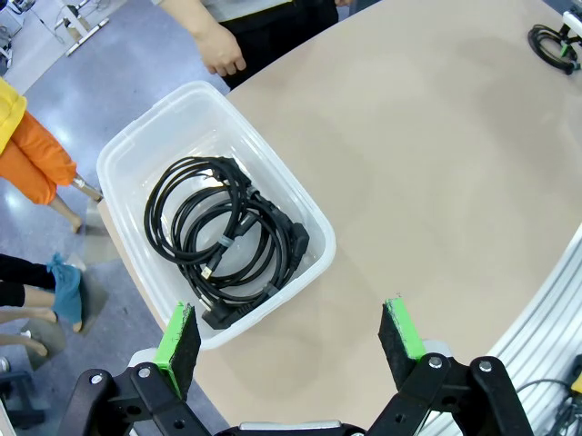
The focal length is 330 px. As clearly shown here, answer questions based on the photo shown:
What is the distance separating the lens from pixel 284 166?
1.231 feet

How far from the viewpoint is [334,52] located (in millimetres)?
562

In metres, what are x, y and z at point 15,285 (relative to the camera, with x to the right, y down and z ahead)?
(-1.226, 0.273, 1.085)

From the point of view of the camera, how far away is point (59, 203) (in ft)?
4.416

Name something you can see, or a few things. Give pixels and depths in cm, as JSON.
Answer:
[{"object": "translucent rounded plastic bin", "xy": [137, 146], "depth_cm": 45.9}]

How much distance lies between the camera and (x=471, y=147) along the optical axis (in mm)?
466

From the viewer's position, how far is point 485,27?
21.42 inches

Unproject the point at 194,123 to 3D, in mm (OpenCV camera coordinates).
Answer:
(-152, -161, 492)

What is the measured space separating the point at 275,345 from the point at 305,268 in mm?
112

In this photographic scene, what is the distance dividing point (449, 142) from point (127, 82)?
2.115 metres

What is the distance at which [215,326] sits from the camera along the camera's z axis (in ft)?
1.304

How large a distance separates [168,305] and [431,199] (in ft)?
1.248

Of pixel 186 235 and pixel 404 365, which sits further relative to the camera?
pixel 186 235

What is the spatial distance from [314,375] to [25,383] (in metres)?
2.026

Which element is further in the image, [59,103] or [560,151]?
[59,103]

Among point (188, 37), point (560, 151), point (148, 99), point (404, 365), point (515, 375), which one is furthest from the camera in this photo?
point (188, 37)

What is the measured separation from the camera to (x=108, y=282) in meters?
1.464

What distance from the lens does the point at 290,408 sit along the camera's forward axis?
0.391m
